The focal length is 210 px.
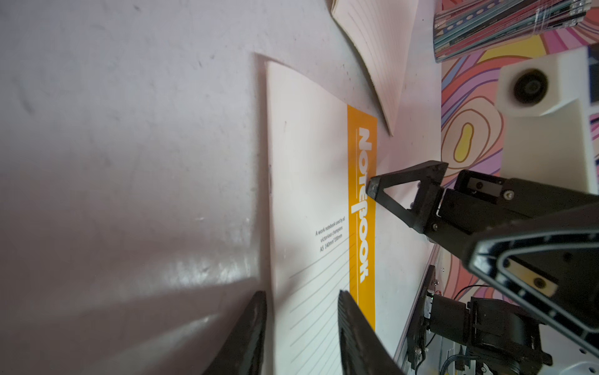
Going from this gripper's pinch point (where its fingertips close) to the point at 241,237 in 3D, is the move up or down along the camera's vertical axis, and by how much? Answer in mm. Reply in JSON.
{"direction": "up", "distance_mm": 29}

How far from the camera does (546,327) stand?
29.5 cm

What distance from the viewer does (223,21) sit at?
0.252 ft

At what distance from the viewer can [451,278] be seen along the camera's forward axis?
2.055 feet

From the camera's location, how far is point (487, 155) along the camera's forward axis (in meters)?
0.520

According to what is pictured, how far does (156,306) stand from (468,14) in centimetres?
54.5

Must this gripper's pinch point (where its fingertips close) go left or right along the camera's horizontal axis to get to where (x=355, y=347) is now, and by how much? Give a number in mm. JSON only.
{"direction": "right", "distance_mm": 18}

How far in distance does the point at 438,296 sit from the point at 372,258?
28.4 cm

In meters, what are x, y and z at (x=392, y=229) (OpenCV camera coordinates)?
(0.108, 0.050, 0.249)

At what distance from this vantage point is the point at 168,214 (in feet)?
0.222

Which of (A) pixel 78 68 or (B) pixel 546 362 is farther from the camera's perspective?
(B) pixel 546 362

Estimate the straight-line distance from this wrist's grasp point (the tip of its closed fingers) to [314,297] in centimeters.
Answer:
4.3

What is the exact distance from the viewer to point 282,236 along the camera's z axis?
109mm

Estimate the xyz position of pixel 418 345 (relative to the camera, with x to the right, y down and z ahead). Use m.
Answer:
(0.188, 0.243, 0.337)

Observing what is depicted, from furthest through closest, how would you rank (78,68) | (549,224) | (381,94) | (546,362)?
(546,362) > (381,94) > (549,224) > (78,68)

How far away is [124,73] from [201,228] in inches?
1.93

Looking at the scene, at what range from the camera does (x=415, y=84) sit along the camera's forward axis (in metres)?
0.304

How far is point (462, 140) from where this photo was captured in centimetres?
54.6

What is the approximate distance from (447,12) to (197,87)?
51.1cm

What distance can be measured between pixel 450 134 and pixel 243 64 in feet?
2.097

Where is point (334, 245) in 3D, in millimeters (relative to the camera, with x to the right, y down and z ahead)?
(24, 41, 150)

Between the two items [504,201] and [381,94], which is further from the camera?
[381,94]

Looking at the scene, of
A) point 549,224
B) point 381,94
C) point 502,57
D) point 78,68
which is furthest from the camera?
point 502,57

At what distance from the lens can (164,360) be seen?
0.069 metres

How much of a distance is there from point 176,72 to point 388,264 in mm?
255

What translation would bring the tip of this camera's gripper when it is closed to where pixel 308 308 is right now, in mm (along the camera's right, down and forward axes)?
(4, 21, 33)

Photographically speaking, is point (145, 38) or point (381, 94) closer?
point (145, 38)
